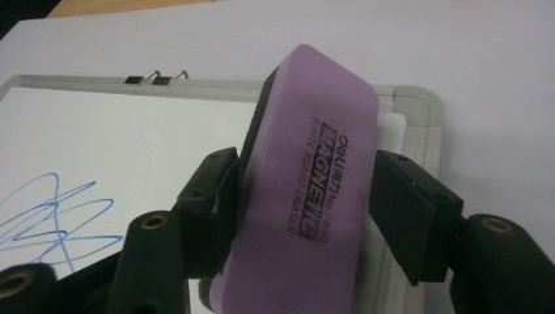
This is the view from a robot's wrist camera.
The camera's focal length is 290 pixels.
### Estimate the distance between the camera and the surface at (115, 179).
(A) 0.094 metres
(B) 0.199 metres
B

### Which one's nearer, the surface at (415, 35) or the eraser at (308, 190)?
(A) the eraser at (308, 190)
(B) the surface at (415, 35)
A

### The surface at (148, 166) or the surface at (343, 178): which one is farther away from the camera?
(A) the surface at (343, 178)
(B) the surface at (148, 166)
B

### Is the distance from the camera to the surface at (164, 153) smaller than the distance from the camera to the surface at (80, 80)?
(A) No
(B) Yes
B

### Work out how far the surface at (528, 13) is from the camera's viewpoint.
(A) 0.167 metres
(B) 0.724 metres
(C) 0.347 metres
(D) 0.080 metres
A

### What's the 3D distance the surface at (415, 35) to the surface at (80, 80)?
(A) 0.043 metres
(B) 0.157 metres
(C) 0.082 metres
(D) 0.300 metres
D

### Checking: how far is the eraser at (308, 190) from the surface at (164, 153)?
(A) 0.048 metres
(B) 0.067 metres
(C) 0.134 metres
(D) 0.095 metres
C

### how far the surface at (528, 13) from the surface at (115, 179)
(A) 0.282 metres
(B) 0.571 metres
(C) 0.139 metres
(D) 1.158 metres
A

